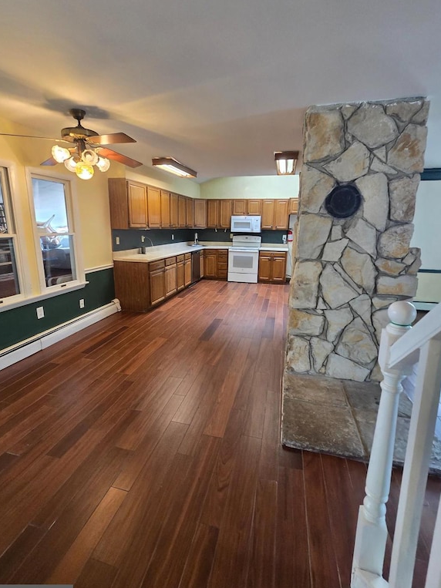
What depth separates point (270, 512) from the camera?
4.92ft

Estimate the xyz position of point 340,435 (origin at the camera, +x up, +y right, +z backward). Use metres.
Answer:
(-1.00, 0.85, -2.01)

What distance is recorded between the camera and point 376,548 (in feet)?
3.47

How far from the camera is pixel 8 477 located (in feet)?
5.38

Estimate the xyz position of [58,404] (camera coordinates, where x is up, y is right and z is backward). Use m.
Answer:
(-0.94, -1.37, -2.31)

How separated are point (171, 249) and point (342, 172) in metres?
4.74

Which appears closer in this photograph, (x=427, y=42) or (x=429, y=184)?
(x=427, y=42)

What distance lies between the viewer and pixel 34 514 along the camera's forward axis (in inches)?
56.8

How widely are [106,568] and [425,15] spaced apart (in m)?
2.92

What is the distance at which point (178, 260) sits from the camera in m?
5.81

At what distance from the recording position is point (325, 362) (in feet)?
8.94

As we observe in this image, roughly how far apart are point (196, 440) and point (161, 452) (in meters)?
0.25

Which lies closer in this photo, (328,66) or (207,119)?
(328,66)

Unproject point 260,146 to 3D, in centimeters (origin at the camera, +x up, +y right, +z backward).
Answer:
(179, 48, -335)

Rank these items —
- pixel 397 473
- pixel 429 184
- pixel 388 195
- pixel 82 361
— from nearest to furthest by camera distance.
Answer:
pixel 397 473 → pixel 388 195 → pixel 82 361 → pixel 429 184

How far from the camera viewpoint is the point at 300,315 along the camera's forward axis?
8.85 feet

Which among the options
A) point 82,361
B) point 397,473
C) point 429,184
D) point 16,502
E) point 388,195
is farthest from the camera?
point 429,184

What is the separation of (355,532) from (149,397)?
1.68m

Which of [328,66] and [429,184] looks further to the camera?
[429,184]

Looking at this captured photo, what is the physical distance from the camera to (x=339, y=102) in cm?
223

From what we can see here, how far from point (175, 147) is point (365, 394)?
3447mm

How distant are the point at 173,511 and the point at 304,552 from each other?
2.19 feet

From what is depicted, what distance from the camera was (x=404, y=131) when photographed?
223cm
